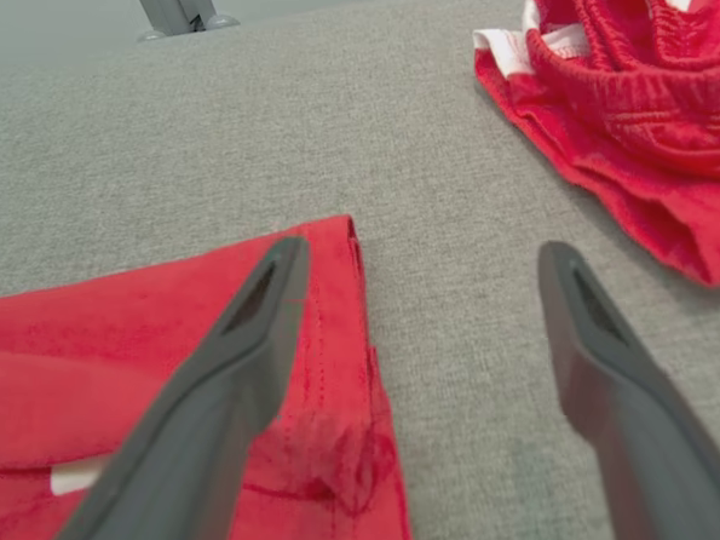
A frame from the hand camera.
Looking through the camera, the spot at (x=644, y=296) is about 16.8 centimetres away.
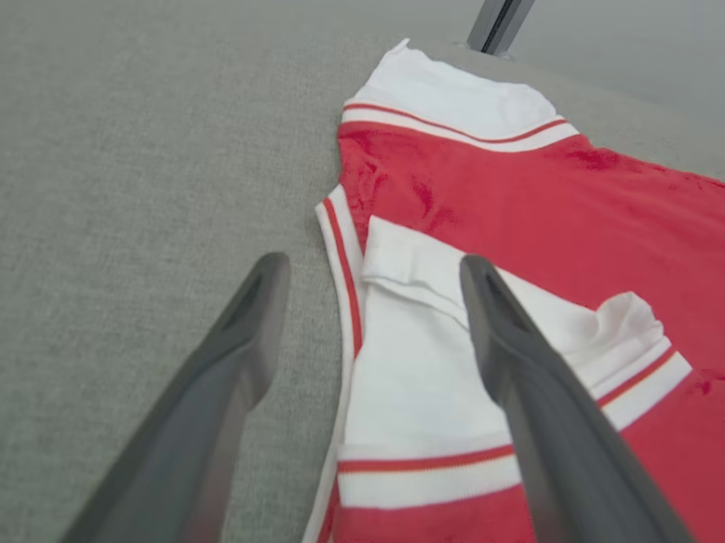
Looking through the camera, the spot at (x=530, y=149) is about 27.3 centimetres away.
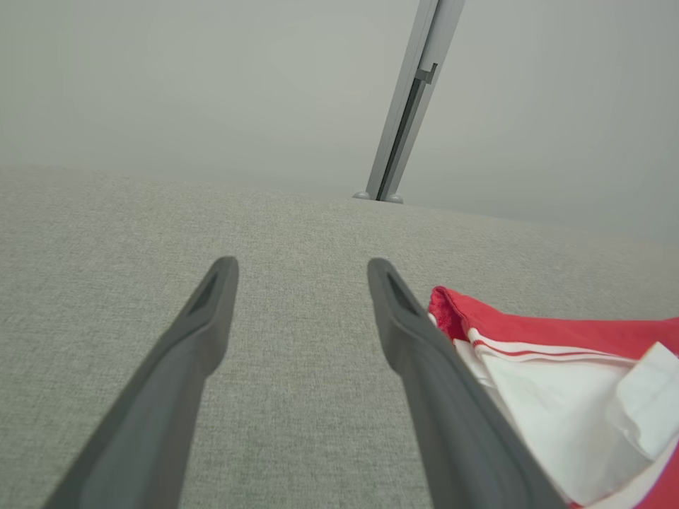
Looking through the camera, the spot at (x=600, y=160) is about 78.1 centimetres away.
